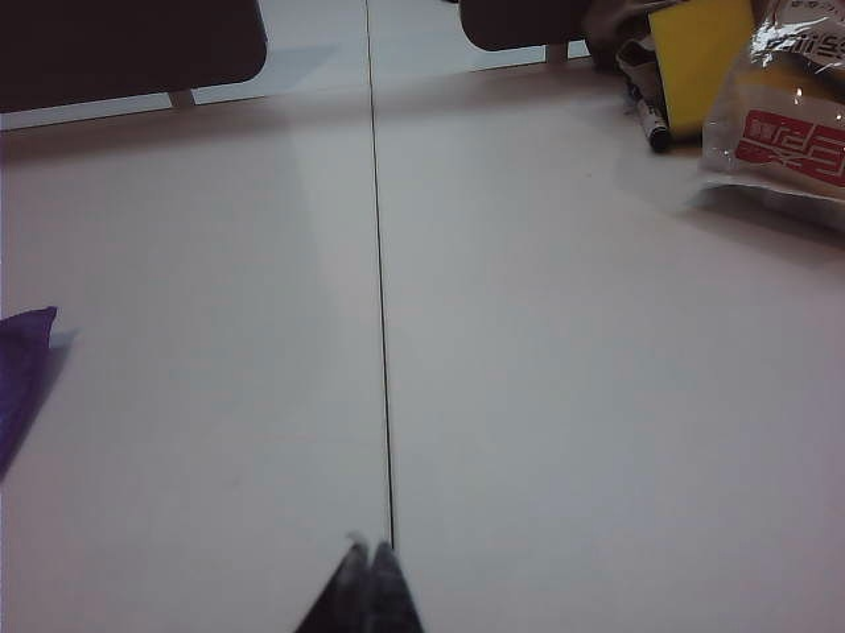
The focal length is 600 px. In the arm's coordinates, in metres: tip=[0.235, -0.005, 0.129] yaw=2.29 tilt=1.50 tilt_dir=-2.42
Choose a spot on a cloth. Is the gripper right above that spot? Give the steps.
Cloth: at (20, 363)
Spot straight below the gripper: below the picture
Offset right in the picture ≈ -0.219 m
Offset up in the picture ≈ 0.181 m
Picture right, in the arm's axes = (cos(yaw), sin(yaw)) = (cos(2.29), sin(2.29)) = (-0.659, 0.752)
Picture up, in the arm's axes = (-sin(yaw), cos(yaw)) = (-0.752, -0.659)
Move = offset right × picture right + offset up × picture up = -0.219 × (-0.659, 0.752) + 0.181 × (-0.752, -0.659) = (0.008, -0.284) m
Goal = tip + move = (0.235, -0.005) + (0.008, -0.284) = (0.243, -0.289) m
Distance to move = √(0.008² + (-0.284)²) = 0.284 m
Lined up (within 0.02 m)? 0.284 ≥ 0.02, so no
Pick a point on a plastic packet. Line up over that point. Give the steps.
Plastic packet: at (786, 111)
Spot straight below the gripper: below the picture
Offset right in the picture ≈ 0.201 m
Offset up in the picture ≈ 0.288 m
Picture right, in the arm's axes = (cos(yaw), sin(yaw)) = (cos(2.29), sin(2.29)) = (-0.659, 0.752)
Picture up, in the arm's axes = (-sin(yaw), cos(yaw)) = (-0.752, -0.659)
Move = offset right × picture right + offset up × picture up = 0.201 × (-0.659, 0.752) + 0.288 × (-0.752, -0.659) = (-0.349, -0.039) m
Goal = tip + move = (0.235, -0.005) + (-0.349, -0.039) = (-0.114, -0.044) m
Distance to move = √((-0.349)² + (-0.039)²) = 0.351 m
Lined up before the move (within 0.02 m)? 0.351 ≥ 0.02, so no
